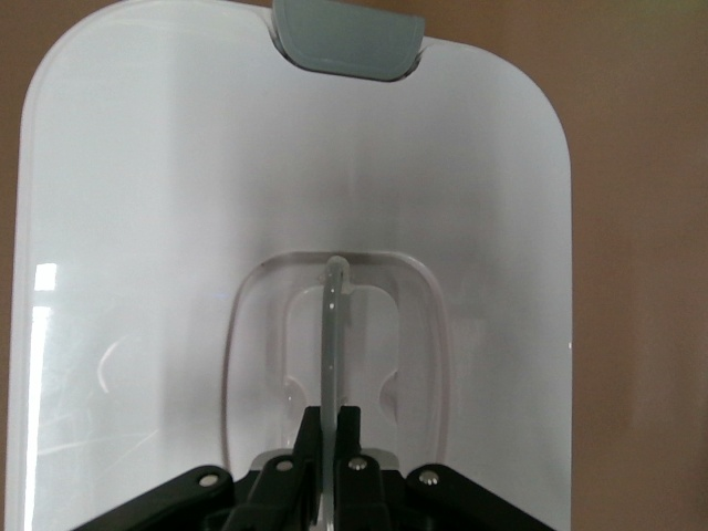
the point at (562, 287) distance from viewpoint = 23.9 cm.
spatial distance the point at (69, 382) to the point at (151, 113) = 11.9 cm.
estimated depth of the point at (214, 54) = 19.7 cm.
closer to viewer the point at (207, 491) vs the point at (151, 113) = The point at (207, 491).
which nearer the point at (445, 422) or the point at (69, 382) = The point at (69, 382).
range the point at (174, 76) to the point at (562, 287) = 22.5 cm.
